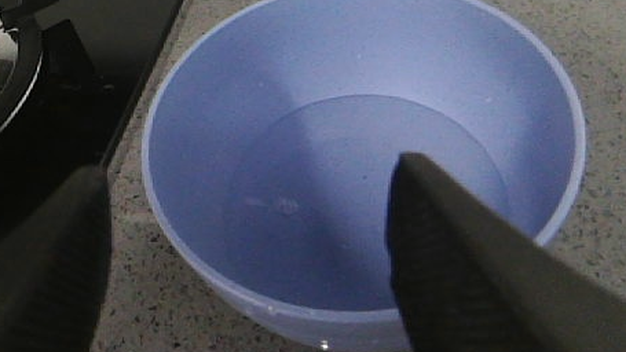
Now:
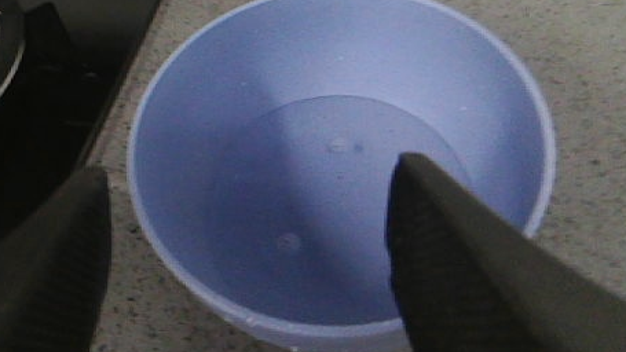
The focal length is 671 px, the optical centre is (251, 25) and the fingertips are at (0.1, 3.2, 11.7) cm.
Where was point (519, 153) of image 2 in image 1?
[549, 146]
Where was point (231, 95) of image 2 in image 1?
[248, 96]
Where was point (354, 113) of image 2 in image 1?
[376, 112]
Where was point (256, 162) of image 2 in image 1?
[277, 164]
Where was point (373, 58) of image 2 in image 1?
[393, 54]
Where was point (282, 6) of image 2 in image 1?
[295, 3]
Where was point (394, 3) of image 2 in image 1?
out of view
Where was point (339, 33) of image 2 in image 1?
[356, 30]
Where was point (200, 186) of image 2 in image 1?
[219, 189]
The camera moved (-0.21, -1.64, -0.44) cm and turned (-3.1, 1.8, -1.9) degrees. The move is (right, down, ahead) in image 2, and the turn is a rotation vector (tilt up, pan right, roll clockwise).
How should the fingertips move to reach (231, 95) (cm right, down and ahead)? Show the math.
Match in image 1: (248, 96)
Lens distortion: small
Without the rotation = (248, 96) rotated by (3.1, -1.8, 1.9) degrees = (225, 59)
Parallax in y = 59 - 95 = -36 px
Pixels from centre = 59 - 25 = 34 px
Depth = (focal length × move down - pixels from centre × move ahead) / parallax = (671 × (-1.64) - 34 × (-0.44)) / (-36) = (-1100.44 - (-14.96)) / (-36) = -1085.48 / (-36) = 30.2 cm
Right of the camera = (x - centre x) × depth / focal length = (231 - 251) × 30.2 / 671 = -0.9 cm
Down from the camera = (y - centre y) × depth / focal length = (95 - 25) × 30.2 / 671 = 3.2 cm
From the fingertips = (right, down, depth) - fingertips = (-0.9, 3.2, 30.2) - (0.1, 3.2, 11.7) = (-1.0, 0.0, 18.5) cm
If I closed now, would that point be between the fingertips? no
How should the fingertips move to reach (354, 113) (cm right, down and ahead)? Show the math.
Match in image 1: (376, 112)
Lens distortion: small
Without the rotation = (376, 112) rotated by (3.1, -1.8, 1.9) degrees = (351, 79)
Parallax in y = 79 - 113 = -34 px
Pixels from centre = 79 - 25 = 54 px
Depth = (focal length × move down - pixels from centre × move ahead) / parallax = (671 × (-1.64) - 54 × (-0.44)) / (-34) = (-1100.44 - (-23.76)) / (-34) = -1076.68 / (-34) = 31.7 cm
Right of the camera = (x - centre x) × depth / focal length = (354 - 251) × 31.7 / 671 = 4.9 cm
Down from the camera = (y - centre y) × depth / focal length = (113 - 25) × 31.7 / 671 = 4.2 cm
From the fingertips = (right, down, depth) - fingertips = (4.9, 4.2, 31.7) - (0.1, 3.2, 11.7) = (4.8, 1.0, 20.0) cm
If I closed now, would that point be between the fingertips? no
